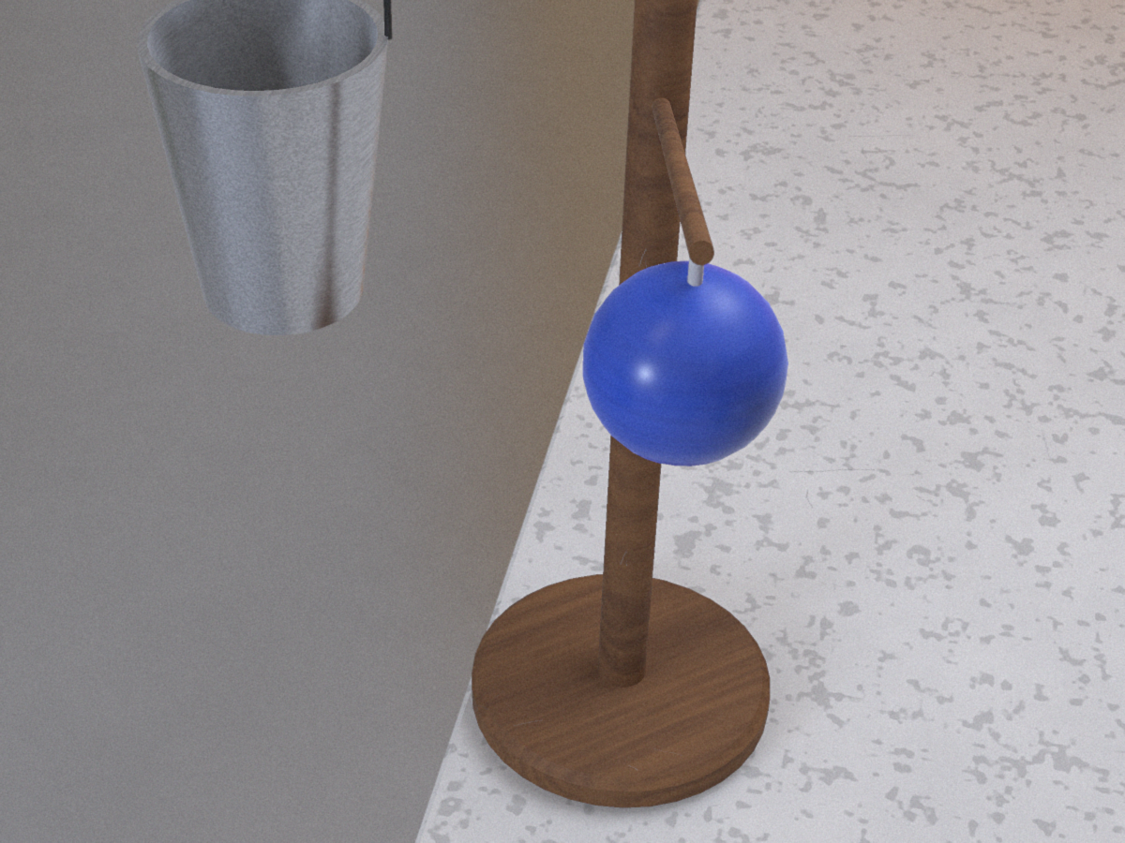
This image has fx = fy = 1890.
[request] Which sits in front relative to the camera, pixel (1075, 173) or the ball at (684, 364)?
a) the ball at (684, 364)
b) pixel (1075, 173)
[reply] a) the ball at (684, 364)
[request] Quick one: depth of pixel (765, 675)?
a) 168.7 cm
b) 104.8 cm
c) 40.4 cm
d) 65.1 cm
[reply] d) 65.1 cm
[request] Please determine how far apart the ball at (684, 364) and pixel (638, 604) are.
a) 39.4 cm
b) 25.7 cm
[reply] b) 25.7 cm
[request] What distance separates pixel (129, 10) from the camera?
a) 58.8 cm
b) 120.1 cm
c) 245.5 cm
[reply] c) 245.5 cm
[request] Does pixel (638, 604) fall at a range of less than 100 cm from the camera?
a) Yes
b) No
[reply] a) Yes
